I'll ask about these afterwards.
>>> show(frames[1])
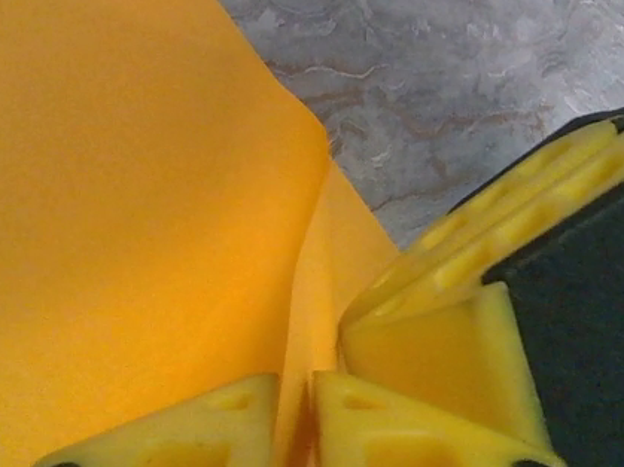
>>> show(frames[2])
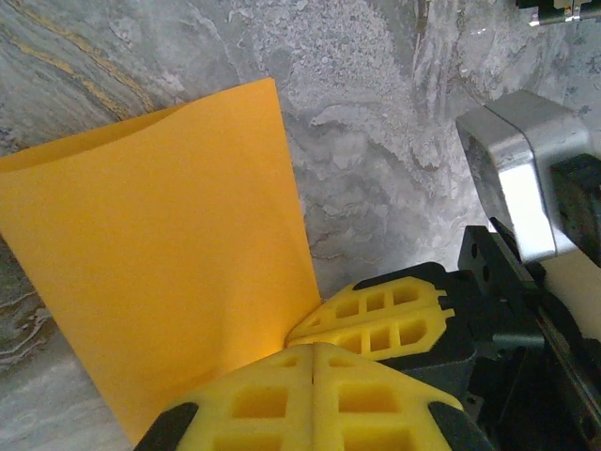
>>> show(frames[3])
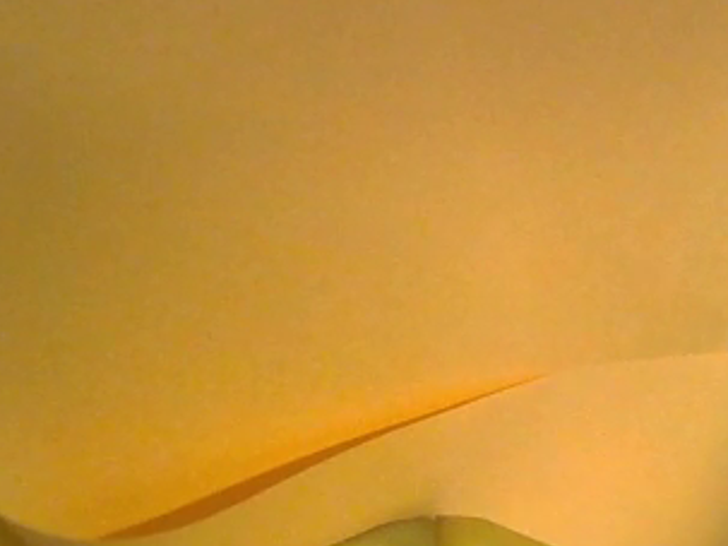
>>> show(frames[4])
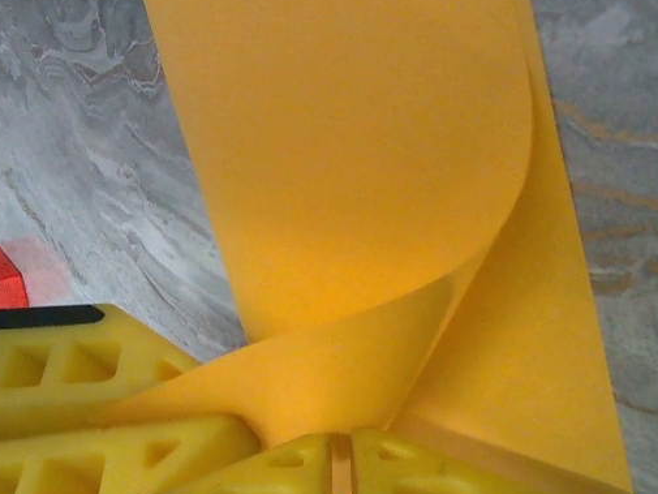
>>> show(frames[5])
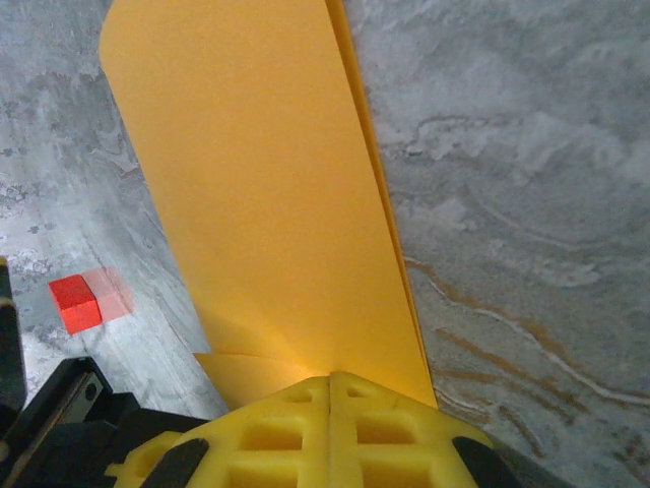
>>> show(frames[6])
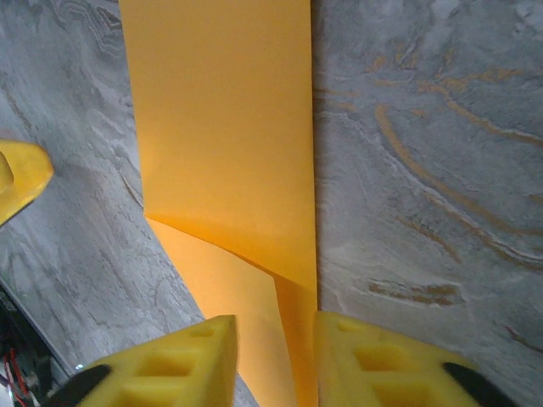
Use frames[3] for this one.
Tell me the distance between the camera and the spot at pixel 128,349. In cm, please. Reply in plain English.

From where the picture was taken, the spot at pixel 128,349 is about 6.5 centimetres away.

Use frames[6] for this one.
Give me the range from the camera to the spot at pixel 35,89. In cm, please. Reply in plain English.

Along the camera's viewing axis, the spot at pixel 35,89 is 21.9 centimetres out.

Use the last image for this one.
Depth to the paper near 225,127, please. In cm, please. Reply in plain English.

The photo places the paper near 225,127 at a depth of 11.7 centimetres.

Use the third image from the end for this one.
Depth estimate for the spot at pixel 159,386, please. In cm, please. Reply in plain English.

The distance from the camera to the spot at pixel 159,386 is 9.1 centimetres.

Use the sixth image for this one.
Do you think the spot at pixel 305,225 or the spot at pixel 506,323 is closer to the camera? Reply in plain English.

Of the spot at pixel 506,323 and the spot at pixel 305,225, the one nearer the lens is the spot at pixel 506,323.

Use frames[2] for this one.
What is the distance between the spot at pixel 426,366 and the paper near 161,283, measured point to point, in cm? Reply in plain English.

The paper near 161,283 lies at a distance from the spot at pixel 426,366 of about 8.3 centimetres.

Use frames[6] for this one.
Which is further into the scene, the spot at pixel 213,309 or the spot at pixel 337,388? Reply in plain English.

Between the spot at pixel 213,309 and the spot at pixel 337,388, the more distant from the lens is the spot at pixel 213,309.

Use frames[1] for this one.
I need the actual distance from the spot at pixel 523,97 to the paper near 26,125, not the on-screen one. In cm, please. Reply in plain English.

A string stretched from the spot at pixel 523,97 to the paper near 26,125 would measure 15.0 centimetres.

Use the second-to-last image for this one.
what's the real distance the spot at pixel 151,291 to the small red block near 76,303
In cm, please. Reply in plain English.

The direct distance between the spot at pixel 151,291 and the small red block near 76,303 works out to 21.9 centimetres.

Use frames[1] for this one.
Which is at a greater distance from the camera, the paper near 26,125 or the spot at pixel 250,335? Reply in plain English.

Checking the paper near 26,125 against the spot at pixel 250,335, the farther from the camera turns out to be the spot at pixel 250,335.

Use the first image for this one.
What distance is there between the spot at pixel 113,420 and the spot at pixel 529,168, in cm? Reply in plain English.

Straight-line distance, the spot at pixel 113,420 to the spot at pixel 529,168: 9.2 centimetres.

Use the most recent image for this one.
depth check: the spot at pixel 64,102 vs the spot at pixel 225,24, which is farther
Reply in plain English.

Looking at the spot at pixel 64,102 and the spot at pixel 225,24, the one further back is the spot at pixel 64,102.

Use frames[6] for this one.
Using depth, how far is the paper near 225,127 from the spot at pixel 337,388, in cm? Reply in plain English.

Between the paper near 225,127 and the spot at pixel 337,388, the distance is 8.7 centimetres.

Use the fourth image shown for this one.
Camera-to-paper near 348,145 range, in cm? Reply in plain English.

The paper near 348,145 sits 10.2 centimetres from the camera.

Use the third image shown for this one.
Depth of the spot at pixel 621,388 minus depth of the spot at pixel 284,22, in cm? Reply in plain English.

Along the depth axis, the spot at pixel 621,388 lies beyond the spot at pixel 284,22 by 4.5 centimetres.

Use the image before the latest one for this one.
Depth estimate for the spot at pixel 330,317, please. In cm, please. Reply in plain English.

Relative to the camera, the spot at pixel 330,317 sits at a depth of 8.7 centimetres.

